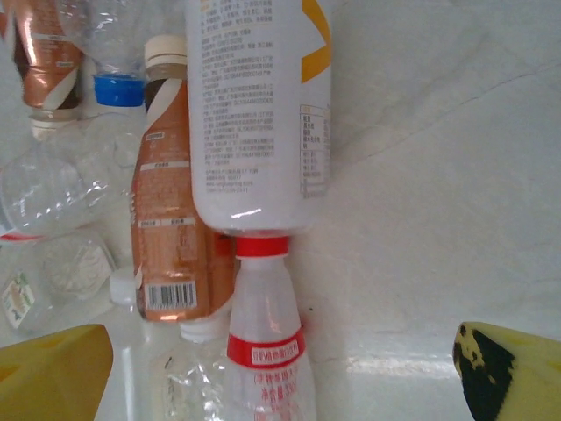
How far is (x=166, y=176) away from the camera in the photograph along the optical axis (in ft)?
0.60

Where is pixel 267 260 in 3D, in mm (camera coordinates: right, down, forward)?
(-5, 27, 191)

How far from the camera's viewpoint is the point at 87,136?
0.736ft

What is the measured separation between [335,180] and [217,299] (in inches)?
3.67

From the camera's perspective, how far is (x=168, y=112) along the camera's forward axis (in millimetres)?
191

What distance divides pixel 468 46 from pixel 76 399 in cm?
19.1

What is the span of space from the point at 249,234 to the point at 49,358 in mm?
100

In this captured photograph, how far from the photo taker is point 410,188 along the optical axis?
174 millimetres

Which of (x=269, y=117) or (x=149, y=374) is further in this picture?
(x=149, y=374)

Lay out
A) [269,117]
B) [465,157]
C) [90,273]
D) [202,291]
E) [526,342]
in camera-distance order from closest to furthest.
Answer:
[526,342] < [269,117] < [465,157] < [202,291] < [90,273]

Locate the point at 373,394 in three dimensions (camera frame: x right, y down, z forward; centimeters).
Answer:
(5.8, 10.9, 20.4)

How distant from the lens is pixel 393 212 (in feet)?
0.59

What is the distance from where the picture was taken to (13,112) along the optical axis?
0.33m

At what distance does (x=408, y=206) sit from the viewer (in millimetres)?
176

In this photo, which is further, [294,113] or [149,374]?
[149,374]

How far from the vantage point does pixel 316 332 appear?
215mm

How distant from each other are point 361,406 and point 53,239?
253 millimetres

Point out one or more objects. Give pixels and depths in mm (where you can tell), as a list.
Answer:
- clear red-capped bottle [263, 342]
- brown bottle [171, 219]: 182 mm
- big white-labelled bottle [263, 114]: 136 mm
